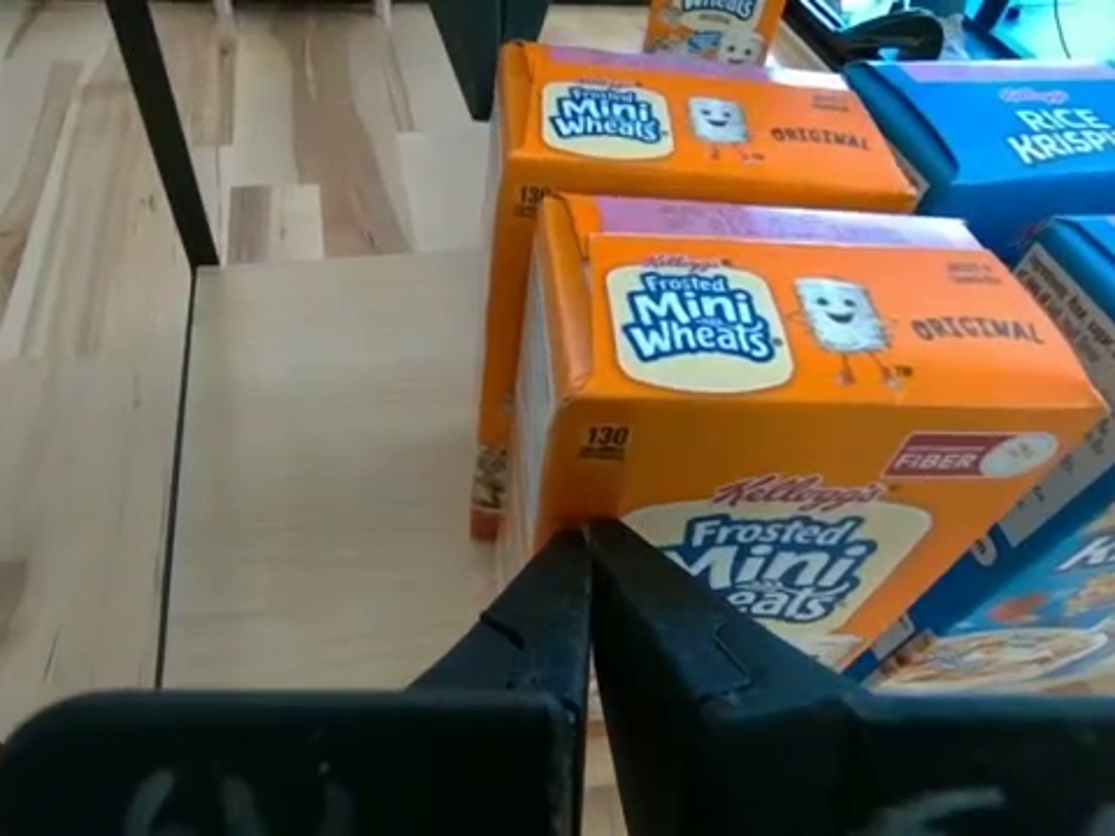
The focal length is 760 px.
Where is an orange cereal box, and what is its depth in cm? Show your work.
Location: (725, 38)
Edge pixels: (646, 32), (774, 32)
Apparent size = 774 - 646 = 128 px
Actual size ≈ 7.3 cm
Distance from the camera = focal length · actual size / apparent size = 760 · 7.3 / 128 = 43.3 cm
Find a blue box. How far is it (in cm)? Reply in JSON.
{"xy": [1030, 140], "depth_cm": 14.1}
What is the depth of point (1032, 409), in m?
0.095
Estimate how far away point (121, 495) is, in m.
0.265
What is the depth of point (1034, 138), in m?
0.142
